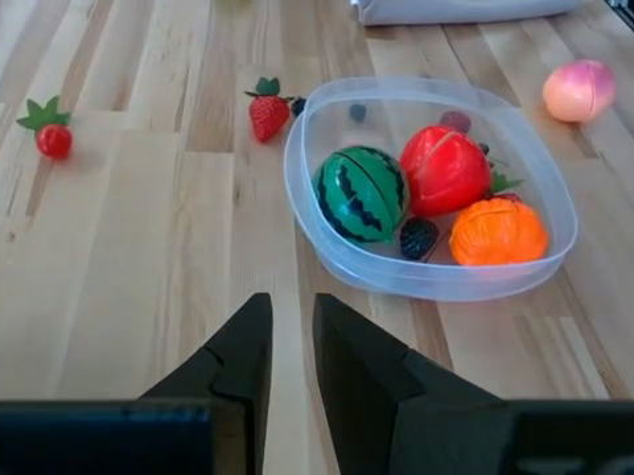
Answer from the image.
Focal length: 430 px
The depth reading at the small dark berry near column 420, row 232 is 10.5 inches.
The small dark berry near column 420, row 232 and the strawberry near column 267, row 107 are 5.9 inches apart.
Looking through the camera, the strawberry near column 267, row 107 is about 13.0 inches away.
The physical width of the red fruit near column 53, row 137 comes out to 0.9 inches.
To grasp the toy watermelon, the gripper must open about 2.1 inches.
